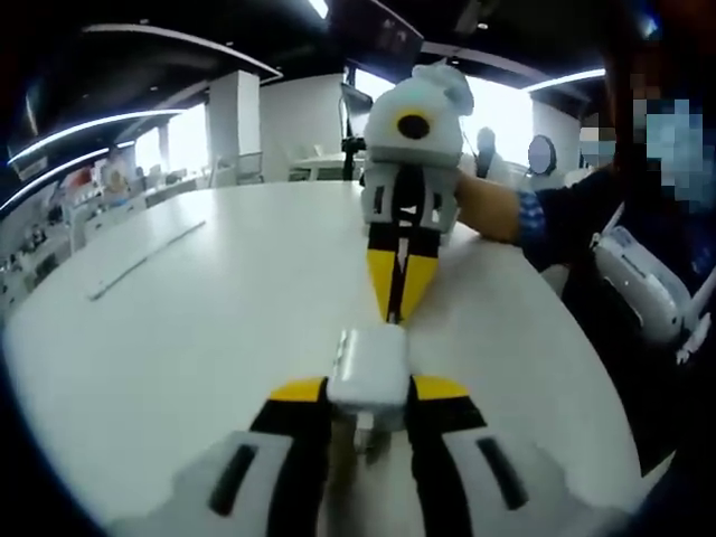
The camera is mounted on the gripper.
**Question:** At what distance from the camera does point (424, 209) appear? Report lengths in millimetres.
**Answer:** approx. 171 millimetres

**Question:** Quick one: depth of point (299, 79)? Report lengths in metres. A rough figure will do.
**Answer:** approx. 3.85 metres

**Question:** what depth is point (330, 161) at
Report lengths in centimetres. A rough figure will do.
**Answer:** approx. 217 centimetres

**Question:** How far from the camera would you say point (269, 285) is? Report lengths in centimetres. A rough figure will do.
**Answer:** approx. 22 centimetres

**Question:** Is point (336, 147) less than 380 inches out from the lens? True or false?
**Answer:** true

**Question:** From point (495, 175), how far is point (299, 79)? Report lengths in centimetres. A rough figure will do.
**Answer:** approx. 478 centimetres

